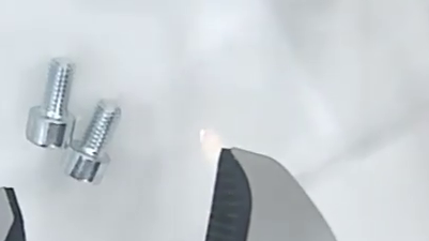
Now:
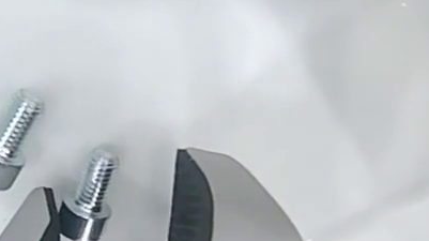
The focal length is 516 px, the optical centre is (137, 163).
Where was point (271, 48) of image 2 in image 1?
[251, 10]
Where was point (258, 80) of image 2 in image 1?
[240, 39]
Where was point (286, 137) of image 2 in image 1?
[263, 90]
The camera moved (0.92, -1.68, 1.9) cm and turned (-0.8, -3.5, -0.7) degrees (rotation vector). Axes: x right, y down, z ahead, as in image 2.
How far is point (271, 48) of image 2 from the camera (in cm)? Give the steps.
Match in image 1: (251, 10)
Lens distortion: small
Without the rotation = (251, 10) rotated by (0.8, 3.5, 0.7) degrees = (287, 1)
Parallax in y = 1 - 48 = -47 px
Pixels from centre = 1 - 163 = -162 px
Depth = (focal length * move down - pixels from centre * move ahead) / parallax = (516 * (-1.68) - (-162) * 1.9) / (-47) = (-866.88 - (-307.8)) / (-47) = -559.08 / (-47) = 11.9 cm
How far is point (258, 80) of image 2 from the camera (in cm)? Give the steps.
Match in image 1: (240, 39)
Lens distortion: small
Without the rotation = (240, 39) rotated by (0.8, 3.5, 0.7) degrees = (275, 31)
Parallax in y = 31 - 80 = -49 px
Pixels from centre = 31 - 163 = -132 px
Depth = (focal length * move down - pixels from centre * move ahead) / parallax = (516 * (-1.68) - (-132) * 1.9) / (-49) = (-866.88 - (-250.8)) / (-49) = -616.08 / (-49) = 12.6 cm
